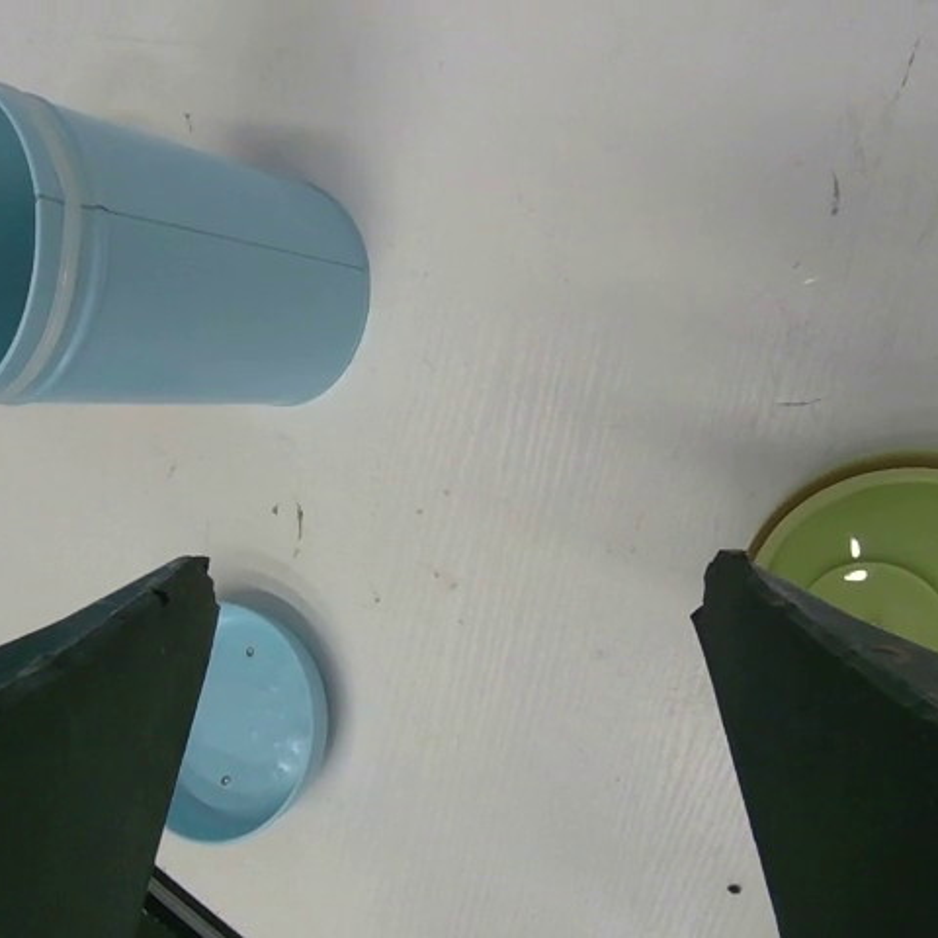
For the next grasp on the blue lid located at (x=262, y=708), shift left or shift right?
Left.
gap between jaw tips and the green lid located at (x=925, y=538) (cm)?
About 17.7 cm.
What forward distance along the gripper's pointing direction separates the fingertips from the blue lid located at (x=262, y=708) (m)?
About 0.095 m.
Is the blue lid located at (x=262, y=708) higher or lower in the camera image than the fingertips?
Lower.
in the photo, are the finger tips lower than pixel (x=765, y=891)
No.
